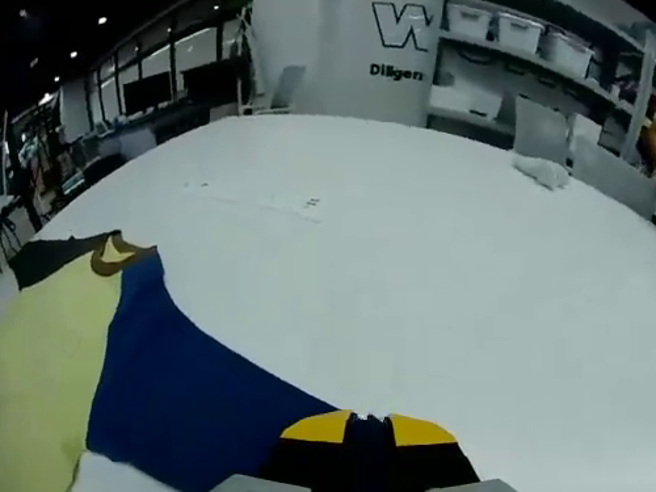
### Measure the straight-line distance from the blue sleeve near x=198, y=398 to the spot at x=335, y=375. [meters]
~0.095 m

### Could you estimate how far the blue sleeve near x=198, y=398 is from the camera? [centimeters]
~14.9 cm

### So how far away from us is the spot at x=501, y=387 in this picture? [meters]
~0.148 m

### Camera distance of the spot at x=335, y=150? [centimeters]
~52.9 cm

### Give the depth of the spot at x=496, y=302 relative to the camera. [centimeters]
~21.3 cm

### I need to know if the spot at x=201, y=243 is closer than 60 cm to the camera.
Yes

